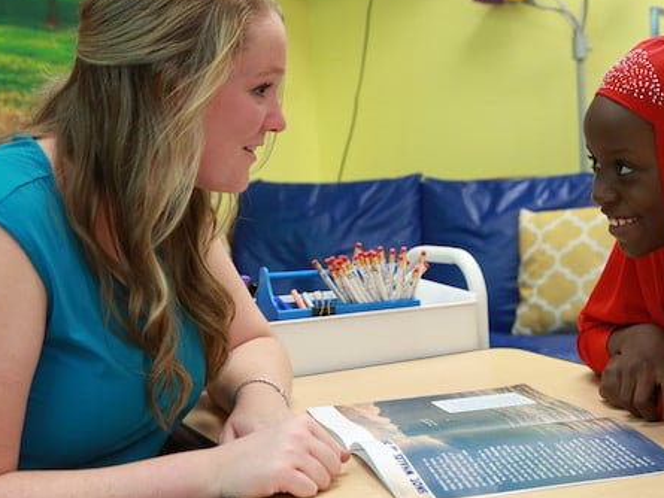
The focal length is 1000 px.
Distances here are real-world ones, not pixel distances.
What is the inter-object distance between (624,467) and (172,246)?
611 mm

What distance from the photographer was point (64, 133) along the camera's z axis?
3.75ft

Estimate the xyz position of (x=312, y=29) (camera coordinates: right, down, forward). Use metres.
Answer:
(-0.08, -0.92, 4.17)

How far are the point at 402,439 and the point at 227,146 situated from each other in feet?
1.28

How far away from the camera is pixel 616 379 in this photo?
1.21m

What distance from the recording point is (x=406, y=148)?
13.2ft

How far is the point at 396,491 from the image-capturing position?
968mm

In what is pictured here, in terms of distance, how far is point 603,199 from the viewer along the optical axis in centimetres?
116

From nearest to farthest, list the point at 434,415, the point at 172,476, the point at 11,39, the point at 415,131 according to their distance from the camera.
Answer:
the point at 172,476 → the point at 434,415 → the point at 11,39 → the point at 415,131

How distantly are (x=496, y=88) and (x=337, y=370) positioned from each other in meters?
2.43

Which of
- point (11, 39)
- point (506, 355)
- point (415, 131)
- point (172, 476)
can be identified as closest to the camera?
point (172, 476)

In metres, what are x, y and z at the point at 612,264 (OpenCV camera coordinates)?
(0.38, 0.02, 1.34)

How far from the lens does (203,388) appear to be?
133 cm

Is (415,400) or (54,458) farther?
(415,400)

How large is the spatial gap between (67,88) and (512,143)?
109 inches

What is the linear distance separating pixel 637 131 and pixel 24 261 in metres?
0.67

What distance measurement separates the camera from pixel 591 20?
3495 millimetres

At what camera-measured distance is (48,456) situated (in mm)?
1094

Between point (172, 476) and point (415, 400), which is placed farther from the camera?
point (415, 400)

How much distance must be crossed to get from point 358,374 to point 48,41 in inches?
82.1

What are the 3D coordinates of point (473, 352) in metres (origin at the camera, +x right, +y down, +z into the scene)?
(0.23, 0.17, 1.61)

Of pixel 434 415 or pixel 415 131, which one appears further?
pixel 415 131

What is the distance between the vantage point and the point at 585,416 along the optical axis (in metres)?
1.19
